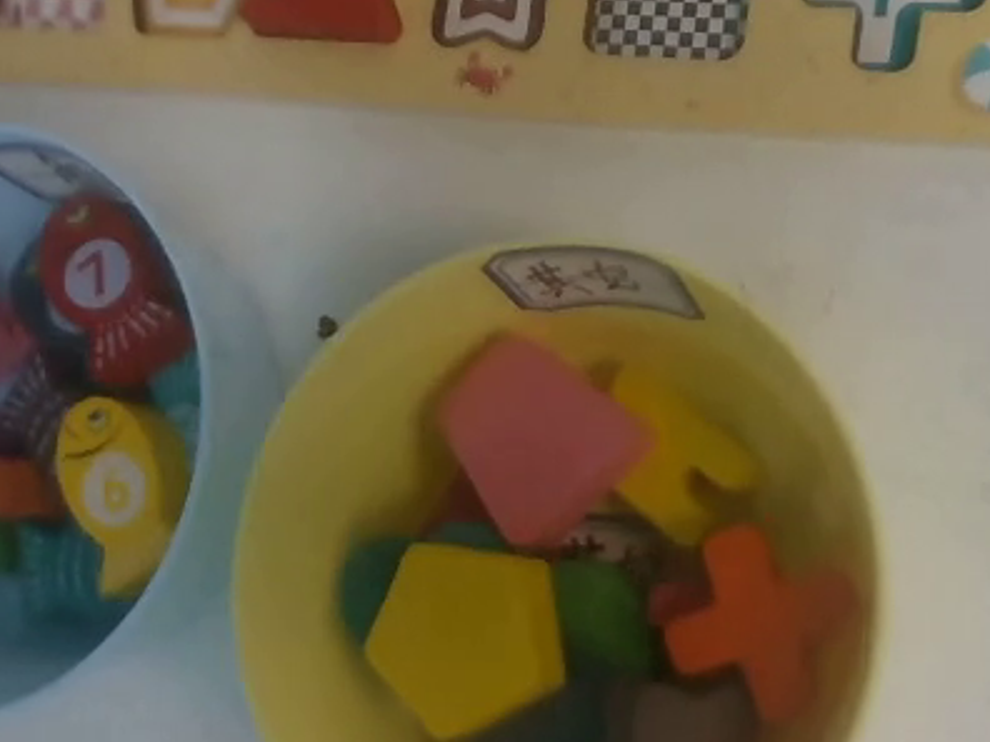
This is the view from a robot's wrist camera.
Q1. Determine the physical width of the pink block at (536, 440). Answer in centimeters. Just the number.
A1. 3.7

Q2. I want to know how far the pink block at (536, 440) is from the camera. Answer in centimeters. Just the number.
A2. 28.6

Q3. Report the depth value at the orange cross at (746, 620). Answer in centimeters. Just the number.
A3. 27.0

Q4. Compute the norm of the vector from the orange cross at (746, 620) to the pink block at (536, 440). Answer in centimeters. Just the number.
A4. 5.3

